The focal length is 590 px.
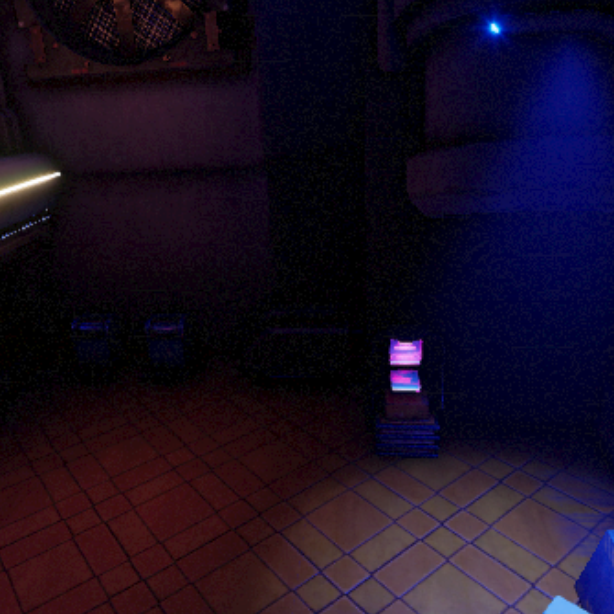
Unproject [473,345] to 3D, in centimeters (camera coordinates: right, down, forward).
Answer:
(271, 60, 978)

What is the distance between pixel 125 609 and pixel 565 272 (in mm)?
7739

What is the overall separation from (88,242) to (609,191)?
10274 millimetres

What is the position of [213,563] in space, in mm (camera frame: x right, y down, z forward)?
(-1211, 3259, 7608)

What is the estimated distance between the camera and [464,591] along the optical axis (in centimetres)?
712

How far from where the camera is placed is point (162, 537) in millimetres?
8049

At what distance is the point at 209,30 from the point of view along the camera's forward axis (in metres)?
9.89

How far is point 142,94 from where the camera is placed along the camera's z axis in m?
11.3

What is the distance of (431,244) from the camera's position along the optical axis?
936 centimetres

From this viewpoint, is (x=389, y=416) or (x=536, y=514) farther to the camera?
(x=389, y=416)

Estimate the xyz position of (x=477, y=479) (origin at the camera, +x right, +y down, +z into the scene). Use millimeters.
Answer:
(2511, 2530, 8952)

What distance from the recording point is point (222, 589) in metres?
7.23

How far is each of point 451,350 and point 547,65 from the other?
5.00m

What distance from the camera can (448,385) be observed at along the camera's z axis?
10.0 metres

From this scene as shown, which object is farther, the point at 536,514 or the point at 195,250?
the point at 195,250

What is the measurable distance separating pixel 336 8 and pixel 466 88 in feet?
22.4

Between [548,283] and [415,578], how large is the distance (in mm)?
4864

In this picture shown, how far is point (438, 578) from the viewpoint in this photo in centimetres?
730

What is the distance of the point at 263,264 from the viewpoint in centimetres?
1244

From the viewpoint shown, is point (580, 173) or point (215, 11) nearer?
point (580, 173)

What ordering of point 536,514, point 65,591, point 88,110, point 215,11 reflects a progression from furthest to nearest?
1. point 88,110
2. point 215,11
3. point 536,514
4. point 65,591

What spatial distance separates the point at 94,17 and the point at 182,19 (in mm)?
1734

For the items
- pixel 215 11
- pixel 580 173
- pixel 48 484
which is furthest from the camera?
pixel 215 11
